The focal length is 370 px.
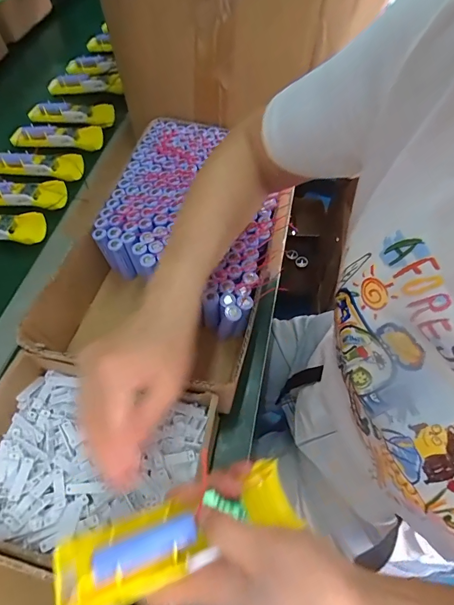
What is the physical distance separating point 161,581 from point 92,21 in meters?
1.25

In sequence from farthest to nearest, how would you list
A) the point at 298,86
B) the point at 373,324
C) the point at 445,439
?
the point at 298,86
the point at 373,324
the point at 445,439

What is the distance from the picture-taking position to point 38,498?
13.00 inches

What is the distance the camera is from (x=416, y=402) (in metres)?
0.24

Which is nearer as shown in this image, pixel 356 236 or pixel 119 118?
pixel 356 236

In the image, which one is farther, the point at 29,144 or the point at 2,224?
the point at 29,144

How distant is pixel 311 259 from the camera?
1366mm

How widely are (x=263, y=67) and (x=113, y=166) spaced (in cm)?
28.1

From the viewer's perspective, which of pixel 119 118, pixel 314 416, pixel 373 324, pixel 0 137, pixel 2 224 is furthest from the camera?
pixel 0 137

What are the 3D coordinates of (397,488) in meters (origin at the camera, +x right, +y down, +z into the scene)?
(0.118, 0.129, 0.256)

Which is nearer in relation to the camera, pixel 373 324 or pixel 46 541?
pixel 373 324

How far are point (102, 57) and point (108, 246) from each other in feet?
1.71

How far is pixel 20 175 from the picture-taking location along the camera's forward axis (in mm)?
604

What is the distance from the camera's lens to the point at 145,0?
0.47 m

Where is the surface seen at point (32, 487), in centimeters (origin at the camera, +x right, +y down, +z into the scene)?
(-18.1, 17.2, 33.3)

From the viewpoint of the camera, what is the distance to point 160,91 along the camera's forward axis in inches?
23.68

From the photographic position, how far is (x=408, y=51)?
0.23 m

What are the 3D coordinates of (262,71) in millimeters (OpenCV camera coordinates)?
(47, -306, 505)

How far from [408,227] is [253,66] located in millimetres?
373

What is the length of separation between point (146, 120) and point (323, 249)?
0.88 meters

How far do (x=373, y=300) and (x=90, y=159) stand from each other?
0.55 m

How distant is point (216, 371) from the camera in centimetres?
43.4

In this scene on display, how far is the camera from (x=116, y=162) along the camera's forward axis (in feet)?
2.08
